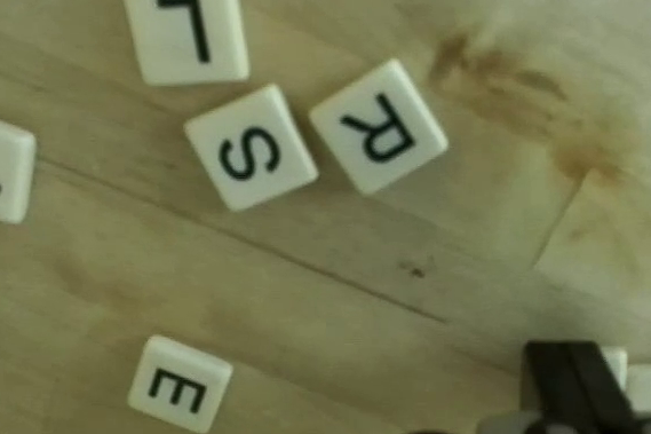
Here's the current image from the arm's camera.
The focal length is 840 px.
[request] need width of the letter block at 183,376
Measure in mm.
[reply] 19 mm
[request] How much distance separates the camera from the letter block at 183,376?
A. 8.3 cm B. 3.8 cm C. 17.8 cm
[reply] C
